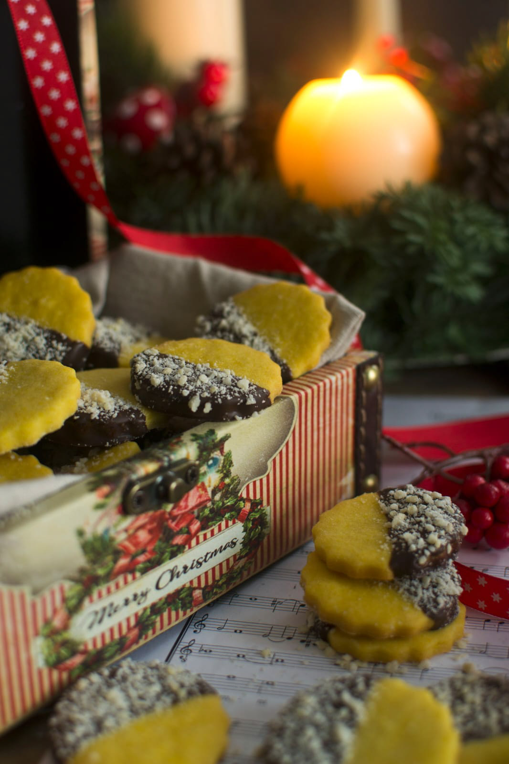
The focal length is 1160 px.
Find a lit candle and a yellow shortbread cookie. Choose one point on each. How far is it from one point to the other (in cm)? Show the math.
Lit candle: at (356, 138), depth ~ 52.7 cm
Yellow shortbread cookie: at (389, 534), depth ~ 39.2 cm
Gap across the image ~ 16.2 cm
Depth gap = 52.7 - 39.2 = 13.5 cm
Total distance = sqrt(gap across the image**2 + depth gap**2) = sqrt(16.2**2 + 13.5**2) = 21.1 cm
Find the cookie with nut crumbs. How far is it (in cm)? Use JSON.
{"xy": [381, 600], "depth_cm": 38.4}
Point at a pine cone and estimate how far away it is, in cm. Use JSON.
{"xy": [205, 149], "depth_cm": 57.1}
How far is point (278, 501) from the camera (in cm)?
42.6
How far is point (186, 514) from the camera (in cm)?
38.7
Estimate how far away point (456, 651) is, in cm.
39.2
